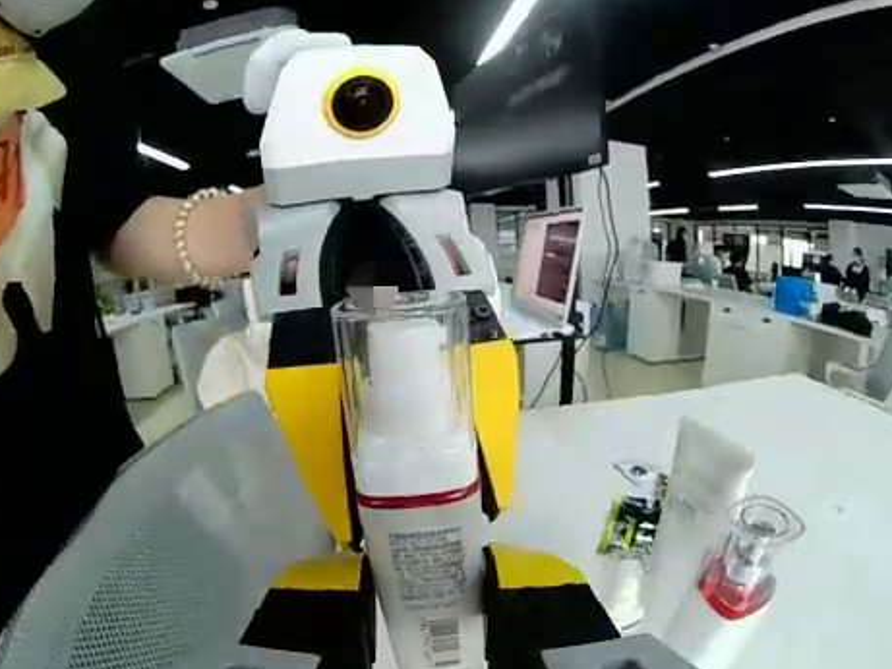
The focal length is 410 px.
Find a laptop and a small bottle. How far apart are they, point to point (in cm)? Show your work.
Laptop: pixel (548, 252), depth ~ 84.5 cm
Small bottle: pixel (403, 345), depth ~ 7.8 cm
Offset in the image plane ~ 36.8 cm
Depth offset = 84.5 - 7.8 = 76.7 cm
Total distance = sqrt(offset in the image plane**2 + depth offset**2) = sqrt(36.8**2 + 76.7**2) = 85.1 cm
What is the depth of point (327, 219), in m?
0.15
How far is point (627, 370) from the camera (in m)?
3.32
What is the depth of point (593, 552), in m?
0.35
